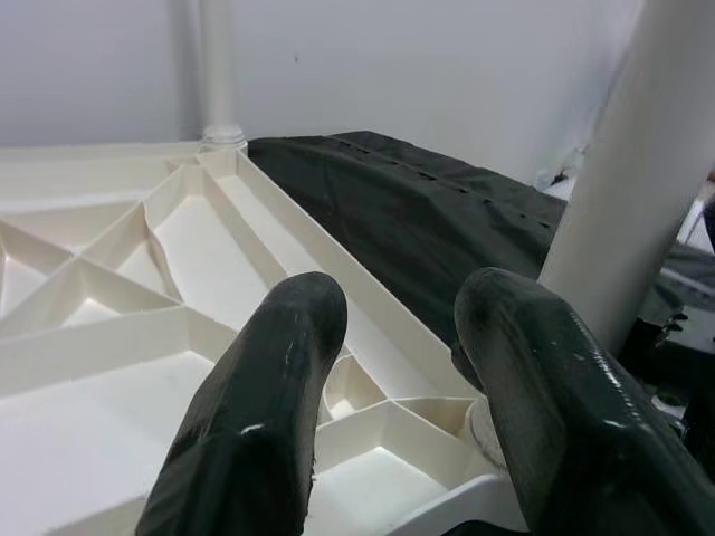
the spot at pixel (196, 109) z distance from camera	573 millimetres
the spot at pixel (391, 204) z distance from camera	481 millimetres
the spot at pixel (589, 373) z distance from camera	62 millimetres
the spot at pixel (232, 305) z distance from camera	290 millimetres
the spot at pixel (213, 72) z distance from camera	505 millimetres
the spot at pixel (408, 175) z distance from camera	573 millimetres
